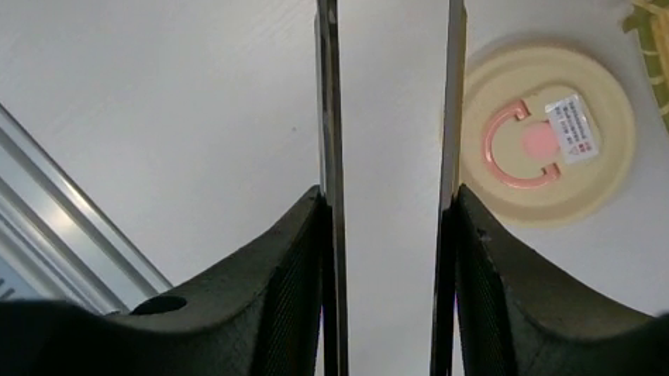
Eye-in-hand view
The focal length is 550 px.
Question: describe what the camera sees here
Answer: A two-fingered gripper points at a pale surface with a round cream item with a pink ring and a white label on the right, a ridged metal strip at lower left and a bit of something green and yellow at the top right.

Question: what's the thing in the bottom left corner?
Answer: It's a shiny, ridged silver strip that looks like a metal rail or profile.

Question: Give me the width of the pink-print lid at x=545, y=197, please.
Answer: 4.0 in.

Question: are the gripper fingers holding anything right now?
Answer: No, there's nothing between them.

